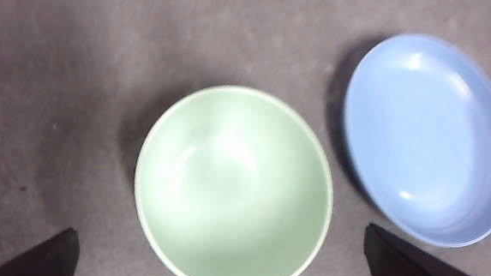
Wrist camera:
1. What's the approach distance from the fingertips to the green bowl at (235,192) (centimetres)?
16.5
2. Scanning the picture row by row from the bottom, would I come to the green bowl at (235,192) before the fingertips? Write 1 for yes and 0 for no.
0
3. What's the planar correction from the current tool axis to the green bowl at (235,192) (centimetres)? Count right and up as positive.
(0.8, -7.1)
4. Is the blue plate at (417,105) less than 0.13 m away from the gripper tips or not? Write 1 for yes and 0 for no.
0
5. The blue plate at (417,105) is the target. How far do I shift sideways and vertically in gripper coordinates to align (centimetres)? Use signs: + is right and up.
(18.9, -2.8)
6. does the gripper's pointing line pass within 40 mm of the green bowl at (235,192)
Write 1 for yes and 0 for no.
0
